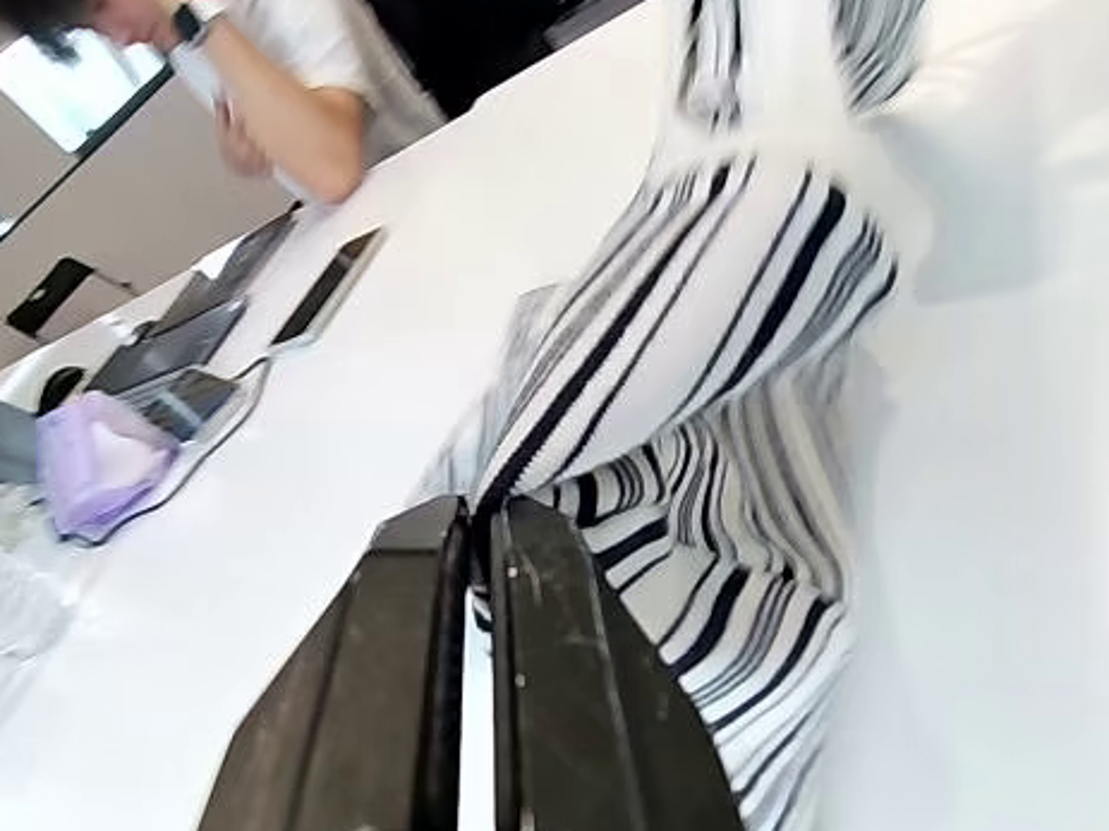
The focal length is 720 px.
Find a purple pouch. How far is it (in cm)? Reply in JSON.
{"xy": [104, 456], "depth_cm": 57.0}
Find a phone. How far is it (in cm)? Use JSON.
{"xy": [300, 329], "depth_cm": 62.0}
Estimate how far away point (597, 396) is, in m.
0.10
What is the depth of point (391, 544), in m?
0.08
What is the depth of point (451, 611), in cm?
7.0
